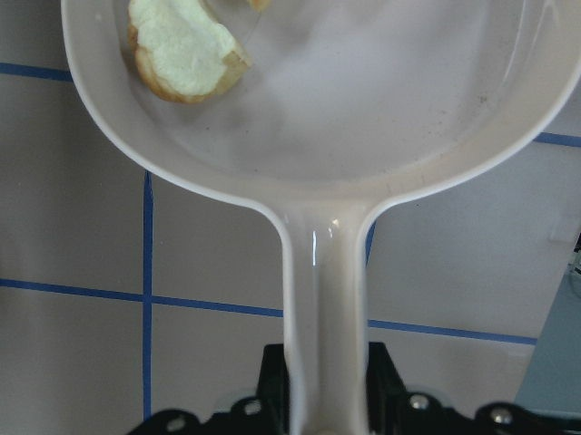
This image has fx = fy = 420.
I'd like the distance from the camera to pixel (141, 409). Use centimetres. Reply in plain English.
Depth: 54.9 cm.
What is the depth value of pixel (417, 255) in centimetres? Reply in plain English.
Its depth is about 47.0 cm.
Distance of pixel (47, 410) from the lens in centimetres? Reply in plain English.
Estimated at 55.3 cm.
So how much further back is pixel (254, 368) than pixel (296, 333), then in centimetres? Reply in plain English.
About 38.9 cm further away.
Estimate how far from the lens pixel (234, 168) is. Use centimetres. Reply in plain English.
Approximately 18.8 cm.
